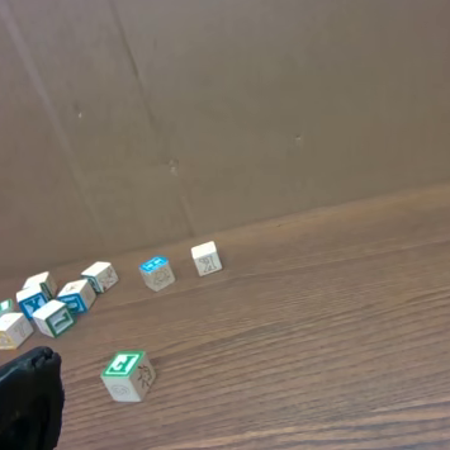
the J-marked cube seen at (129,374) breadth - 0.045 m
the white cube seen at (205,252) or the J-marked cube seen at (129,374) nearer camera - The J-marked cube
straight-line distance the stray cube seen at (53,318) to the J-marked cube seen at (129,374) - 0.188 m
